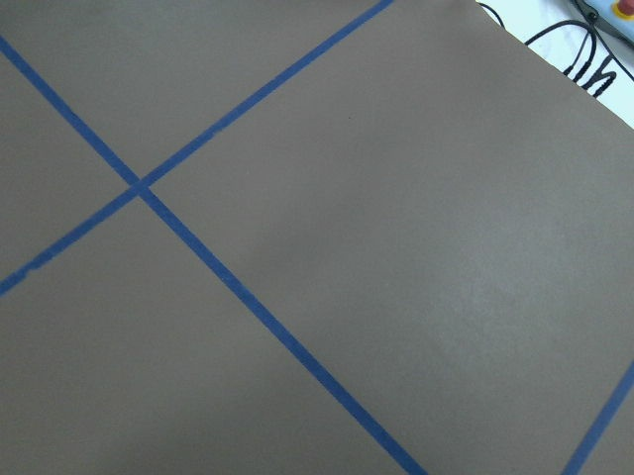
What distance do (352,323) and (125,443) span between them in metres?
0.181

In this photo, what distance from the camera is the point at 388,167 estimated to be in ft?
1.368

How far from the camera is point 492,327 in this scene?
0.373 meters

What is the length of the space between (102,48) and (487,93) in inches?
14.78

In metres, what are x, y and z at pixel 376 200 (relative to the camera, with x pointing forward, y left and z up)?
(0.403, -0.052, 0.031)

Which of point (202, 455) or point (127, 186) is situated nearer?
point (202, 455)

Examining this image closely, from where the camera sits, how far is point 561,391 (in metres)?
0.360

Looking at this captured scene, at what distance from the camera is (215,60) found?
1.436 ft

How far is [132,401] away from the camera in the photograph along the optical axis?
12.69 inches

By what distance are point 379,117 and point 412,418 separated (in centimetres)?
26.7

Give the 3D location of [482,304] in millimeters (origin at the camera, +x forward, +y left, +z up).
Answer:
(379, -136, -57)

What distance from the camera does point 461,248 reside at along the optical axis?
39.6 cm

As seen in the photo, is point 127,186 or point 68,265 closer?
point 68,265

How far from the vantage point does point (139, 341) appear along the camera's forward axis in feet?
1.107

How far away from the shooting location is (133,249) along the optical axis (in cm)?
36.2

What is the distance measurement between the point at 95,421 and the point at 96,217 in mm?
154

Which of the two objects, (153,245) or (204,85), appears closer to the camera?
(153,245)

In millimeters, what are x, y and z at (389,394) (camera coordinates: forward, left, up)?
(345, -54, -119)

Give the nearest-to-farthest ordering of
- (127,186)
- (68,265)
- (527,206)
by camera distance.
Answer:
(68,265) < (127,186) < (527,206)

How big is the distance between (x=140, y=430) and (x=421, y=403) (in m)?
0.203

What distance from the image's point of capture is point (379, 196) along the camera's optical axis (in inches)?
15.94

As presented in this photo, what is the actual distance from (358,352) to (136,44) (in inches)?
13.77

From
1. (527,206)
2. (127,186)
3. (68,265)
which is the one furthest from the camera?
(527,206)
